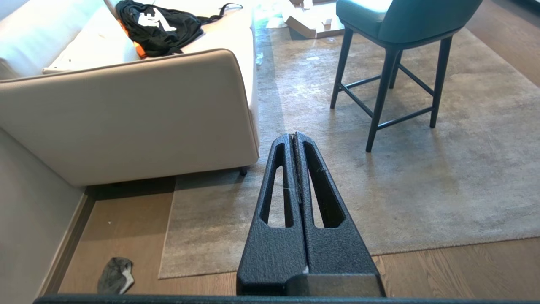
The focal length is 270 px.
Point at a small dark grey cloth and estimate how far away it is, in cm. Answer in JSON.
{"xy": [115, 281], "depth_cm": 104.3}
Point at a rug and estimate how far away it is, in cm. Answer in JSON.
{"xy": [441, 190], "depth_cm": 115.5}
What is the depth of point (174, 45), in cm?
132.9
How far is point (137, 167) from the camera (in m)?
1.138
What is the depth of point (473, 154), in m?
1.256
